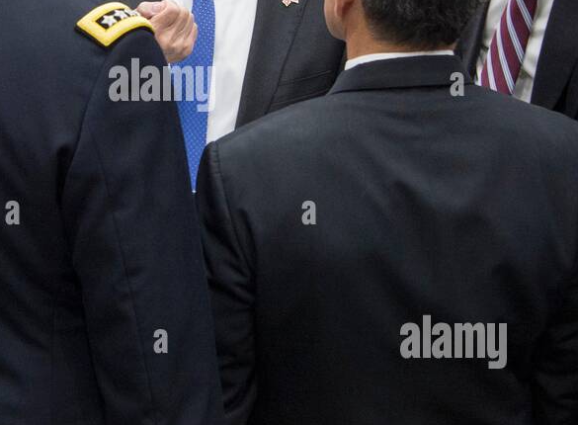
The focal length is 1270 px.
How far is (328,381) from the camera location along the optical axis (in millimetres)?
1550

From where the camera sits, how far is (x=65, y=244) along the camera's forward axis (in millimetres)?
1379

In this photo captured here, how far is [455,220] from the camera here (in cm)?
150

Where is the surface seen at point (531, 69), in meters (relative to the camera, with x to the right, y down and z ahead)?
(0.40, -0.24, 2.15)

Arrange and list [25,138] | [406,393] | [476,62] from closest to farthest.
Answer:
[25,138], [406,393], [476,62]

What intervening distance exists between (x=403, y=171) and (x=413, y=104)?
0.28ft

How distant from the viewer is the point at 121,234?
135cm

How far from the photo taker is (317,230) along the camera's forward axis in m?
1.48

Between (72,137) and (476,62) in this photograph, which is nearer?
(72,137)

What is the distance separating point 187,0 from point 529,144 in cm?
92

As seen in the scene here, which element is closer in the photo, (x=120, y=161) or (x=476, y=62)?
(x=120, y=161)

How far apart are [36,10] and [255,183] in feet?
1.08

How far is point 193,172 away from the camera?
7.43ft

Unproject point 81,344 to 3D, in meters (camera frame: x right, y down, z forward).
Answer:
(-0.23, 0.15, 1.43)

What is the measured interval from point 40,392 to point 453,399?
0.50m

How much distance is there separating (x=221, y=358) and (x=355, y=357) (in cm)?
16

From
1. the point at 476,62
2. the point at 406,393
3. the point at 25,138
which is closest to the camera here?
the point at 25,138

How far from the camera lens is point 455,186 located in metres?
1.50

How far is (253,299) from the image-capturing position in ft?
5.02

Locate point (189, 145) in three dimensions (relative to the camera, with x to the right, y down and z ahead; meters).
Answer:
(-0.18, -0.12, 2.24)

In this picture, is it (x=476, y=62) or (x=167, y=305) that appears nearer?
(x=167, y=305)

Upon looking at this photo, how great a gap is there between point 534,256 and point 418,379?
20 centimetres

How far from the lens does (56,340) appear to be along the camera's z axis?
1.41 m
